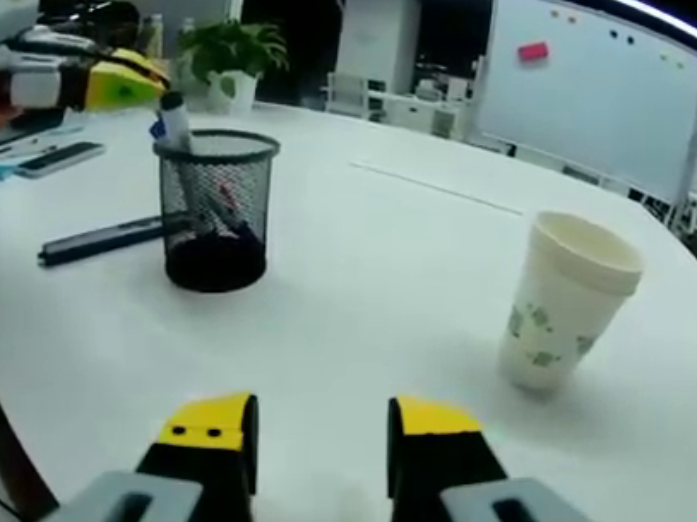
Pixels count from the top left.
Input: Someone behind the camera has a finger on the potted plant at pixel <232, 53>. Should I tell them to slide it right or left to reach the paper cup?
Output: Right
Input: Slicing the image top to bottom at a point between the potted plant and the paper cup, would the paper cup be in the left or right half?
Output: Right
Input: Suppose a depth sensor's output is colored so far things are bright and near things are dark. Which of the potted plant or the paper cup shows up darker?
Output: The paper cup
Input: Would it be accurate to say the paper cup is farther from the camera than the potted plant?
Output: No
Input: Should someone behind the camera, looking the same way, grab the whiteboard at pixel <608, 103> with their right or left hand to avoid reaching across their body?
Output: Right
